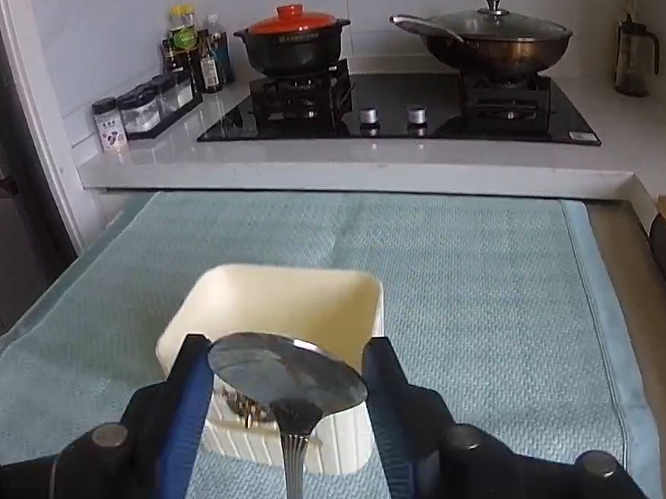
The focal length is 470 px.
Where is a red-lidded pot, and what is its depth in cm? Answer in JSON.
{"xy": [299, 41], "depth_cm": 87.9}
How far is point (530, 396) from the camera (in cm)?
37.8
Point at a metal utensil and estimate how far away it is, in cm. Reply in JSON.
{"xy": [290, 377], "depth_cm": 11.5}
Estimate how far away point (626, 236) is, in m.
0.538
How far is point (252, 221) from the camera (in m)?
0.719
